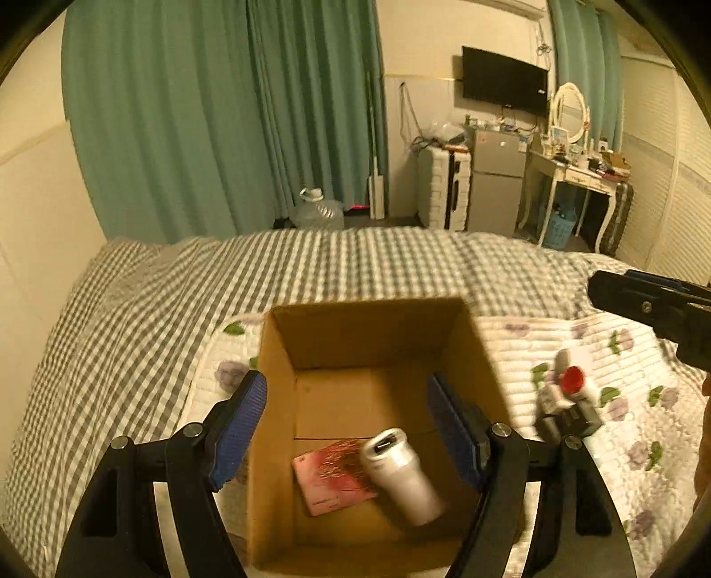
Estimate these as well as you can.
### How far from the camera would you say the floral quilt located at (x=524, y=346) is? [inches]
11.8 inches, roughly.

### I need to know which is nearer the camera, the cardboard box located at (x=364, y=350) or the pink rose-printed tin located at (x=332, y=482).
The pink rose-printed tin is nearer the lens.

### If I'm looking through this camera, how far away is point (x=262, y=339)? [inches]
Around 8.5 inches.

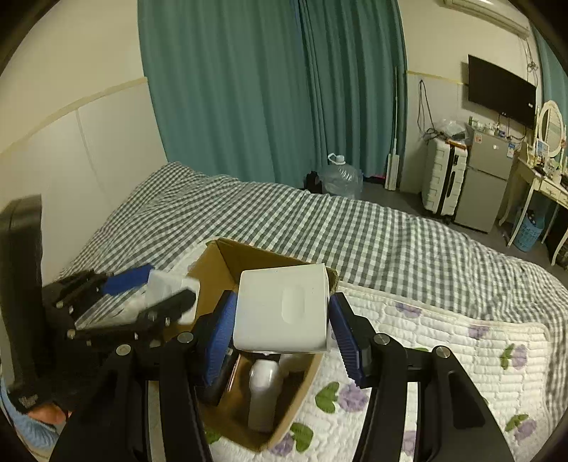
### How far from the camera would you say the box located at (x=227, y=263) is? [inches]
13.3 inches, roughly.

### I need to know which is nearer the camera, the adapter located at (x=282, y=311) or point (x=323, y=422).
The adapter located at (x=282, y=311) is nearer the lens.

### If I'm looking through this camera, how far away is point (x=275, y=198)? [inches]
Around 21.0 inches.

